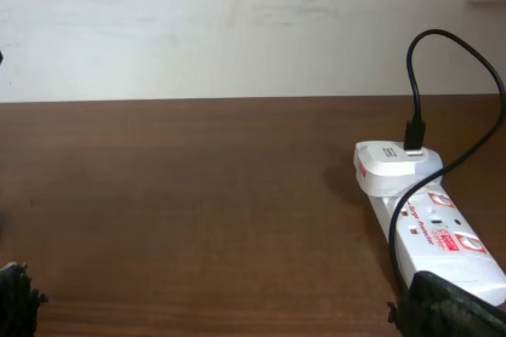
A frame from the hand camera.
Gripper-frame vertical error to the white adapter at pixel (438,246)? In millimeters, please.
124mm down
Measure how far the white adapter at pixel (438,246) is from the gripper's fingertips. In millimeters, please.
266mm
